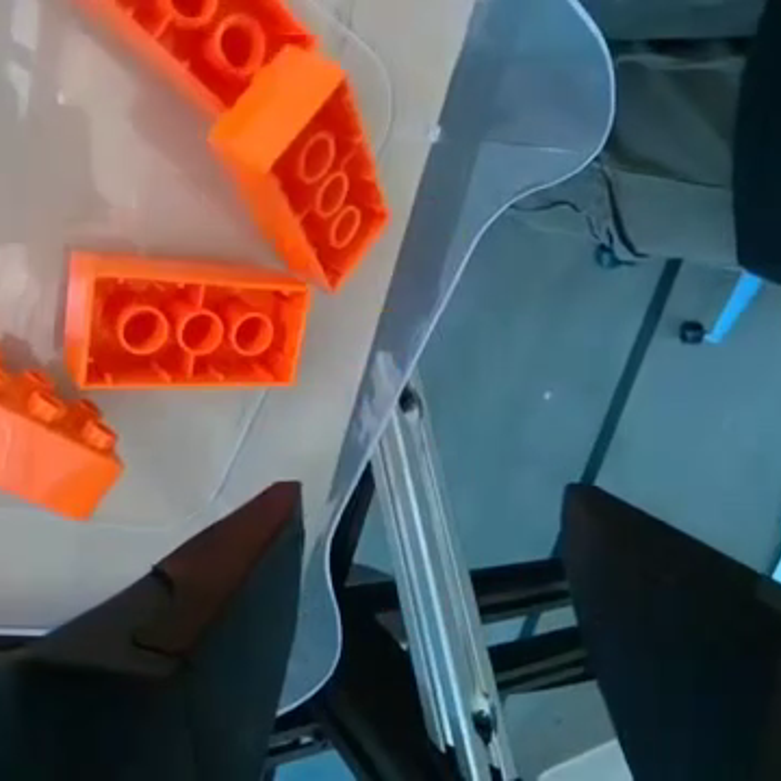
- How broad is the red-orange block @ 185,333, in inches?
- 1.3 inches
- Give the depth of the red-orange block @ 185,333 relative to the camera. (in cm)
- 19.3 centimetres
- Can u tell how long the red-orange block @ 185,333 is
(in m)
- 0.065 metres
